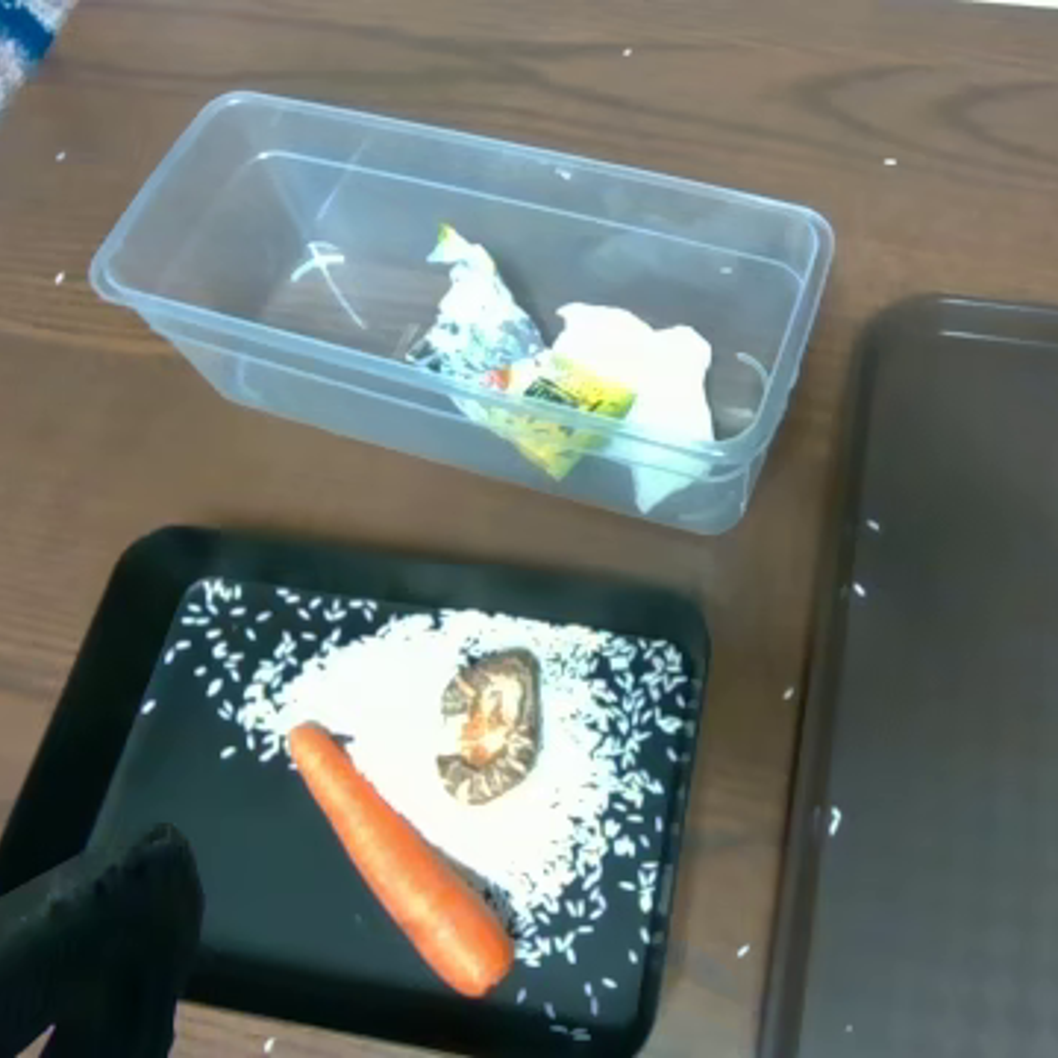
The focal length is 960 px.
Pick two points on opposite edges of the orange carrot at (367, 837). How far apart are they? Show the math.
Physical size ≈ 13.1 cm
Opposite edges: (291, 755), (501, 981)
Size in pixels = √((501 − 291)² + (981 − 755)²) = 309 px
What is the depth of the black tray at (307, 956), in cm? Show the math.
Physical size ≈ 27.0 cm
Opposite edges: (43, 745), (677, 837)
Size in pixels = √((677 − 43)² + (837 − 745)²) = 641 px
Depth = focal length × physical size / size in pixels = 960 × 27.0 / 641 = 40.4 cm
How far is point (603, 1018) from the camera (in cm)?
36.9
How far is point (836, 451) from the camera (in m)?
0.470
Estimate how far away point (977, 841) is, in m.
0.388
